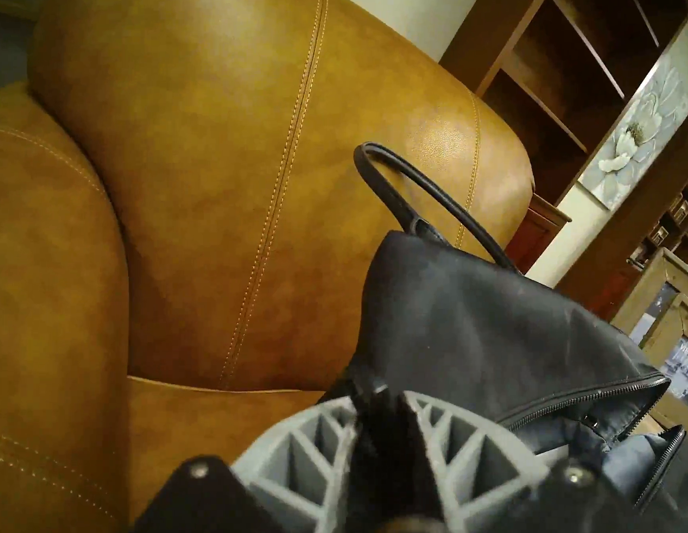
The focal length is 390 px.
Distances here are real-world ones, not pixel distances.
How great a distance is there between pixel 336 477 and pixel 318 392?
451 millimetres

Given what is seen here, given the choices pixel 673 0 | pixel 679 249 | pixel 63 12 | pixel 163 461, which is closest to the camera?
pixel 163 461

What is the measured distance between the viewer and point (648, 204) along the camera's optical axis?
2.611 m

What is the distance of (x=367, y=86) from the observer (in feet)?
1.489

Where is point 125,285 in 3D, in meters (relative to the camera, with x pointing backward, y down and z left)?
(-0.357, 0.016, 0.203)

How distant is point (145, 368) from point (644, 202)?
3.444 meters

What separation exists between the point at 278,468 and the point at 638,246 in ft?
11.426

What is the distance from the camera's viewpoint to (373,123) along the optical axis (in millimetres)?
458

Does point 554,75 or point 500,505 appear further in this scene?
point 554,75

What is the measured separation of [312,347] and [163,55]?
35.1 cm

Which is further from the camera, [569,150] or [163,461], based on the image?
[569,150]

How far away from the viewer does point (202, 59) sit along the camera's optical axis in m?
0.368

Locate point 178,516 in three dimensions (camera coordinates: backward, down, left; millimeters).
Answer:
(-66, 46, 32)

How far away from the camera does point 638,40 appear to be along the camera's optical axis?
1.613 metres

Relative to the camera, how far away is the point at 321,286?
459 mm

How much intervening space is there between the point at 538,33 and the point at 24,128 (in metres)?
1.904

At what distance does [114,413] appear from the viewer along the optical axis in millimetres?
247

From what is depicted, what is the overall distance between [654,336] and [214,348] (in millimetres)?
839

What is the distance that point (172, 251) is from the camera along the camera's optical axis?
1.264ft

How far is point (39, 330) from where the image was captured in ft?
0.669

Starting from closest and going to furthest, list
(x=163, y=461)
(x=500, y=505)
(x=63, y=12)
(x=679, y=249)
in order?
(x=500, y=505) < (x=163, y=461) < (x=63, y=12) < (x=679, y=249)

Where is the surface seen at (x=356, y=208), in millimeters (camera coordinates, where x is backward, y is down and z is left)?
(-457, -69, -14)

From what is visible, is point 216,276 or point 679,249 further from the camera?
point 679,249
